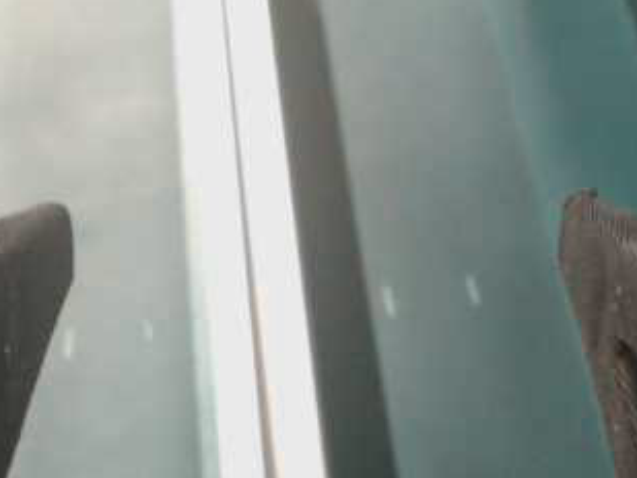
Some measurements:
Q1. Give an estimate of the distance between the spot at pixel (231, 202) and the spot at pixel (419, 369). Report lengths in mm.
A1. Roughly 86 millimeters

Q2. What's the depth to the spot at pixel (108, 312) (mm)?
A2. Roughly 476 millimeters

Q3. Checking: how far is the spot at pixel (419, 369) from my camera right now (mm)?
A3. Roughly 453 millimeters

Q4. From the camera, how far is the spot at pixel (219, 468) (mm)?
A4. Roughly 437 millimeters

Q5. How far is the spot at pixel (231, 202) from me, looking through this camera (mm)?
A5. Roughly 432 millimeters

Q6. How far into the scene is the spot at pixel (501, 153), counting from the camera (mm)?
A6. Roughly 504 millimeters

